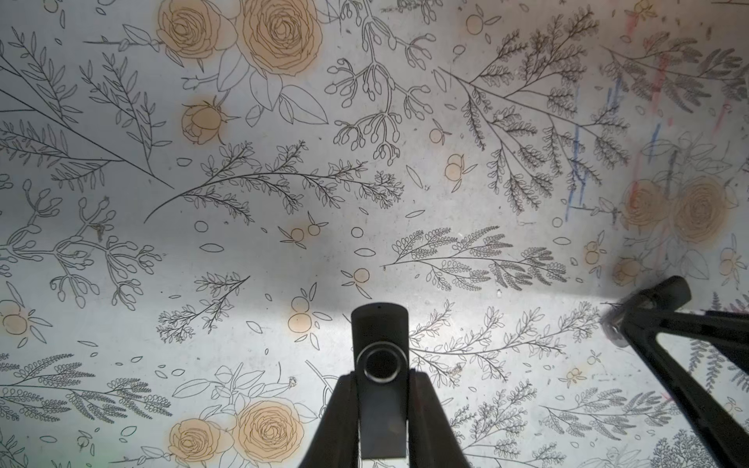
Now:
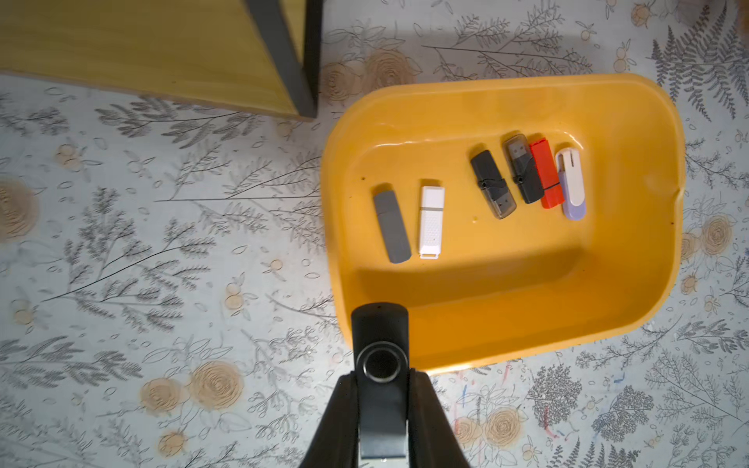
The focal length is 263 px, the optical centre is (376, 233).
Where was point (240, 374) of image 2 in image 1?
[314, 14]
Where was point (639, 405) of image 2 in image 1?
out of view
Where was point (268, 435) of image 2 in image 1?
[352, 139]
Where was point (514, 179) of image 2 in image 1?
out of view
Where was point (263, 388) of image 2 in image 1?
[349, 48]
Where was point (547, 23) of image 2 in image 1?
out of view
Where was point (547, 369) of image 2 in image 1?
out of view
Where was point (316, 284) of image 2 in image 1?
out of view
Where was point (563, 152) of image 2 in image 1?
out of view
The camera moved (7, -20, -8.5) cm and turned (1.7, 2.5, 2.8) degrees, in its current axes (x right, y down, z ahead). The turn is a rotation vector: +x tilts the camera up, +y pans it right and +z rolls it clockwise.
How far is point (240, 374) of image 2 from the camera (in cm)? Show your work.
Match in image 1: (314, 14)
Lens distortion: small, but non-square pixels can throw off triangulation
Depth ≈ 21.2 cm
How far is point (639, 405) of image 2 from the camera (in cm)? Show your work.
Match in image 1: out of view, so can't triangulate
Depth ≈ 27.9 cm
